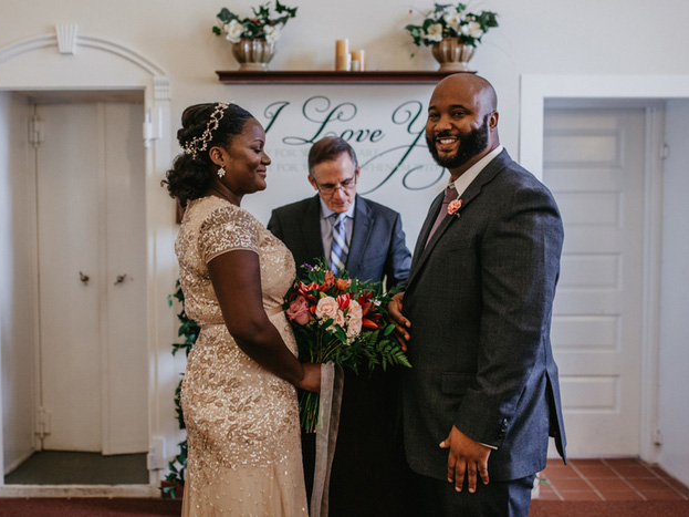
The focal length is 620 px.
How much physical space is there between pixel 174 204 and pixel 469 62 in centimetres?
190

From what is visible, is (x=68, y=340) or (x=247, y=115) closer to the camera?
(x=247, y=115)

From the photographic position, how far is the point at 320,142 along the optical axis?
3.00 m

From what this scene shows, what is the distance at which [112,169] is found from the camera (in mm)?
4044

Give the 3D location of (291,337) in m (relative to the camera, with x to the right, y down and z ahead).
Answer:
(-0.17, 0.25, 1.94)

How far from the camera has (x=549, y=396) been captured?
179cm

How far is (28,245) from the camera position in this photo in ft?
13.3

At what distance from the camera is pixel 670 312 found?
393 centimetres

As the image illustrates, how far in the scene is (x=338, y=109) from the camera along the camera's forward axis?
141 inches

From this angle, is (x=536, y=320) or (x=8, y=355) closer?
(x=536, y=320)

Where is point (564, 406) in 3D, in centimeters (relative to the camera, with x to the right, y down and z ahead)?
(149, 100, 417)

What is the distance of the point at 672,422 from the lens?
12.8ft

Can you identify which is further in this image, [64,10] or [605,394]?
[605,394]

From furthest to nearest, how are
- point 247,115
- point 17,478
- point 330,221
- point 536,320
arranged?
1. point 17,478
2. point 330,221
3. point 247,115
4. point 536,320

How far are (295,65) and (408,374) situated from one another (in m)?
2.29

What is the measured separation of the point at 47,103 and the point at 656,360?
14.2ft

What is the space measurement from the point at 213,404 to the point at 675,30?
3.37 m

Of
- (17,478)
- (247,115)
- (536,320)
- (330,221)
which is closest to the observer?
(536,320)

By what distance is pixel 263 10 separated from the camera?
336 centimetres

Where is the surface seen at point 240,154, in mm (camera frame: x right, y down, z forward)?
(-312, -312, 1860)

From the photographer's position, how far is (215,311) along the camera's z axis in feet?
6.05

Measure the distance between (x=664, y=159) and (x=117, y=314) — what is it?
12.3ft

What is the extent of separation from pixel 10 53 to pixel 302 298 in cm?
271
